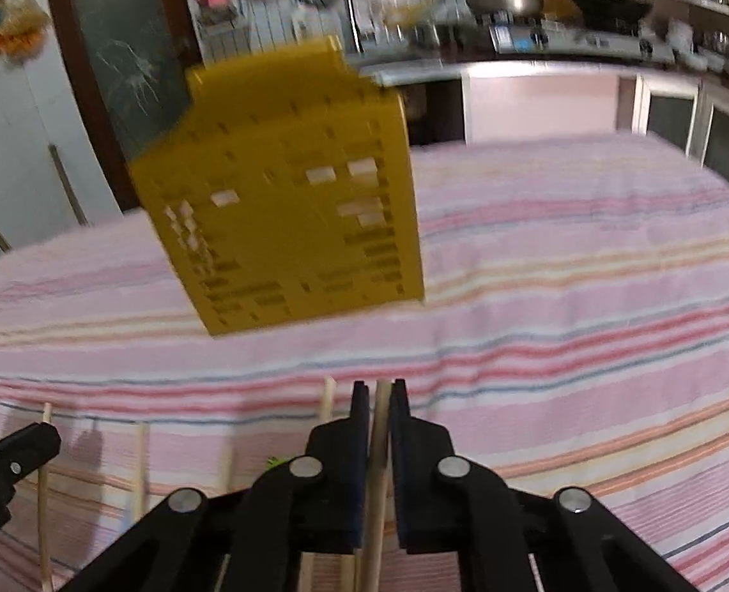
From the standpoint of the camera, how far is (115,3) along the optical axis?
99.7 cm

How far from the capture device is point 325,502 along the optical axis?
0.223 feet

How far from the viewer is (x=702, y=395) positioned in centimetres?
15.2

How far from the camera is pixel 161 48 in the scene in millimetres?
1180

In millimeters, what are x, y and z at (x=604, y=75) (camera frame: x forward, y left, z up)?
(891, -722, 667)

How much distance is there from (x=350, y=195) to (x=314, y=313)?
84 millimetres

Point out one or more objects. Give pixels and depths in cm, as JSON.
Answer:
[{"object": "yellow slotted holder", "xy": [286, 227], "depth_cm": 21.4}]

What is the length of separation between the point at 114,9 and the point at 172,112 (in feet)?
1.827

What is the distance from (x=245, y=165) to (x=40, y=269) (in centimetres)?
41.7

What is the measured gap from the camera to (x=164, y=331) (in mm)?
269

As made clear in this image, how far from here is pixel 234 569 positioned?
0.047 metres

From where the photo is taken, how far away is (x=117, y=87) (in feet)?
4.089

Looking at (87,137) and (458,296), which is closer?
(458,296)

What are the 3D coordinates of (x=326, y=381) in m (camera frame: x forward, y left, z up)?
(0.214, 0.021, -0.047)

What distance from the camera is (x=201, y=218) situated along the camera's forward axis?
204 mm

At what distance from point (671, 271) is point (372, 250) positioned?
21.9 cm

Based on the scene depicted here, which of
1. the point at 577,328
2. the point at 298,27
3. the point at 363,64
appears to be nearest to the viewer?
the point at 577,328

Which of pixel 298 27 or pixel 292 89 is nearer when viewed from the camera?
pixel 292 89
